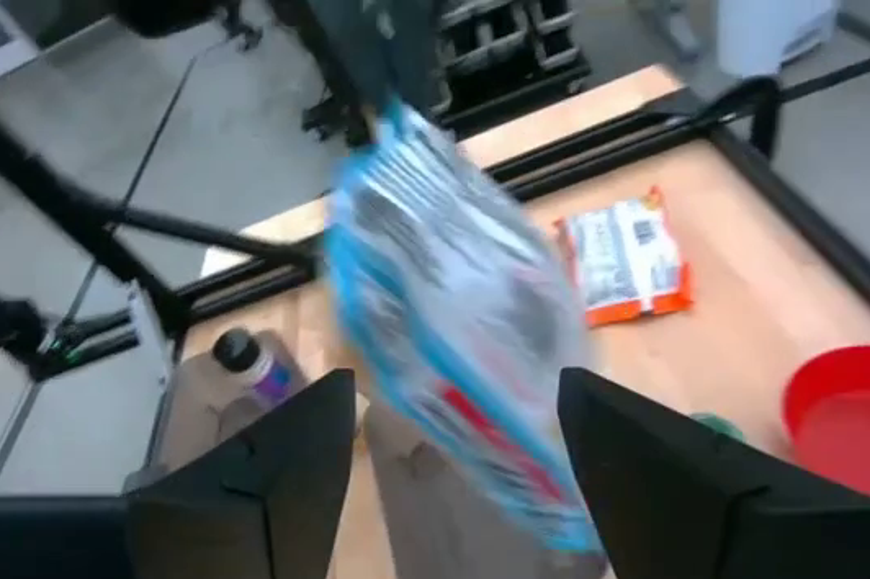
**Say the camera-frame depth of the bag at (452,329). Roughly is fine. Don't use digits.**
thirteen centimetres

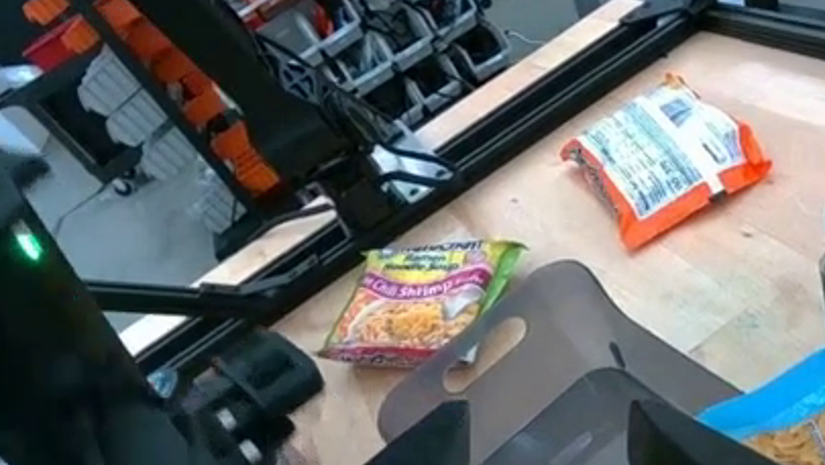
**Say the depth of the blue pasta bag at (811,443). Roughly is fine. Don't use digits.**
twenty centimetres

